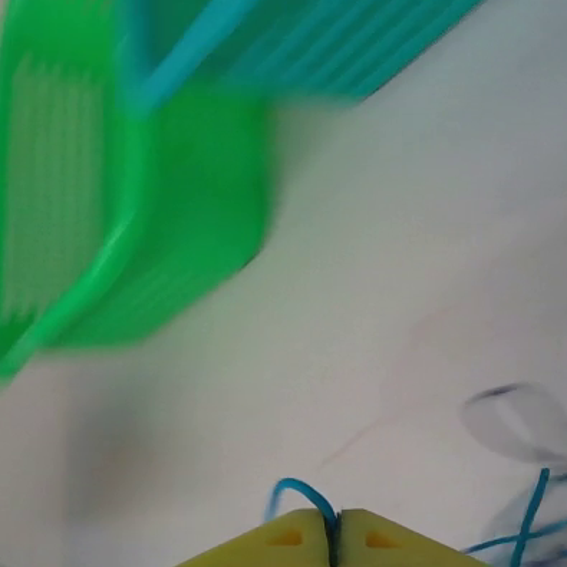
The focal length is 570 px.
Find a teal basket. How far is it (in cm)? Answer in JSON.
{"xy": [270, 43], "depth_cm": 21.2}
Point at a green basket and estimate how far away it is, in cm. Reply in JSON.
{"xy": [121, 211], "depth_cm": 23.8}
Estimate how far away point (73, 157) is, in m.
0.472
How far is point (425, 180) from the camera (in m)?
0.245
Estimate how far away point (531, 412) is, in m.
0.197
